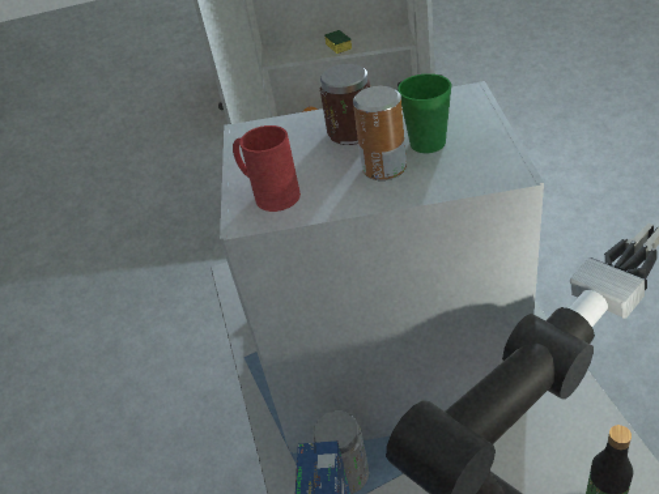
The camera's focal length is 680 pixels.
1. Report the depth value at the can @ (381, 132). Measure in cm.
Maybe 92.8 centimetres.
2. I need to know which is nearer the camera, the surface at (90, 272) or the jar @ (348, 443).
The jar @ (348, 443), I think.
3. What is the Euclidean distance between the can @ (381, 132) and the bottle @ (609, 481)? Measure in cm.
Around 61.7 centimetres.
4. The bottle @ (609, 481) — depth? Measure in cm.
It's about 100.6 centimetres away.
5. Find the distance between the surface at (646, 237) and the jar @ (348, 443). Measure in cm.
My estimate is 59.8 centimetres.
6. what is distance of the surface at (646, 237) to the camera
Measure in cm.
Roughly 111.4 centimetres.
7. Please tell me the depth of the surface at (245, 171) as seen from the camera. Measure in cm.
About 99.8 centimetres.
